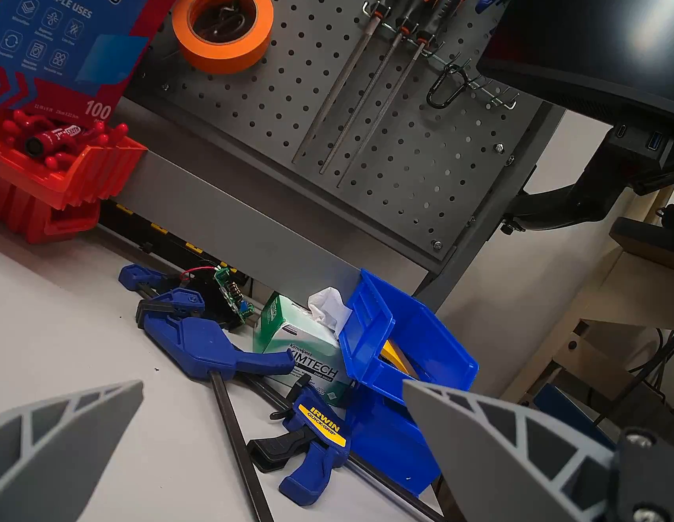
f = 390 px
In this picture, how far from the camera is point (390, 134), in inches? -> 20.1 in
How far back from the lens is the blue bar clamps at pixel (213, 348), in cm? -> 36.8 cm
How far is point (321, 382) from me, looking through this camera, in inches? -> 18.1 in
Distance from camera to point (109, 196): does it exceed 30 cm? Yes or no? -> yes
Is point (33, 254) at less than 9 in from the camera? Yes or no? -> no
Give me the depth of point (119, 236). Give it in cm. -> 56.8 cm
